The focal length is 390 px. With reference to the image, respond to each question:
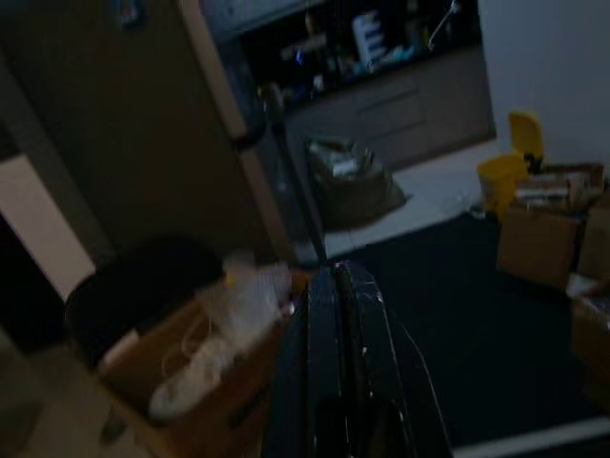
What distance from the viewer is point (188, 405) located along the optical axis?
830 mm

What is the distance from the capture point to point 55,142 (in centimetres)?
101.4

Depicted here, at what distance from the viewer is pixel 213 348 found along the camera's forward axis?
0.851 meters

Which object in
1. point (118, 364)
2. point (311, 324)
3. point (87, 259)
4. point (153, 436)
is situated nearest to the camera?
point (311, 324)

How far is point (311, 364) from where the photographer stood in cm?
6.8

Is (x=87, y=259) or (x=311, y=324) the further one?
(x=87, y=259)

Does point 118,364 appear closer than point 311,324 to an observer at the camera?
No

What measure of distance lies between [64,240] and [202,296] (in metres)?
0.415

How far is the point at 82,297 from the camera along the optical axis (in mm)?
916

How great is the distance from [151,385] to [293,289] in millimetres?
382

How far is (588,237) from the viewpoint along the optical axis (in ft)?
3.776

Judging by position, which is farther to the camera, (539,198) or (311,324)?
(539,198)

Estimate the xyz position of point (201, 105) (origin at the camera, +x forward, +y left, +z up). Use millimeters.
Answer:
(997, 273, 311)

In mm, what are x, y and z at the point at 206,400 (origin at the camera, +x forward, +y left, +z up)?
(640, 167, -285)

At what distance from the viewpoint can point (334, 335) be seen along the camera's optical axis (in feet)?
0.247

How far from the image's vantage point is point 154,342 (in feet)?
2.875

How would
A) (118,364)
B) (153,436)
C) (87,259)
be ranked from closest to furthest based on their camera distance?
(153,436) < (118,364) < (87,259)

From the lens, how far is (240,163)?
3.470ft

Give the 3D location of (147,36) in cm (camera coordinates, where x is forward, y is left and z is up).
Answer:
(93.5, 38.7, 45.8)

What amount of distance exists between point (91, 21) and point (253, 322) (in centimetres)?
79.5

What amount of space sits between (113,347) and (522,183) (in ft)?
4.417

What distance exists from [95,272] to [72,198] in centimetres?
23.6

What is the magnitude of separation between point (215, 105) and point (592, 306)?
0.981 metres
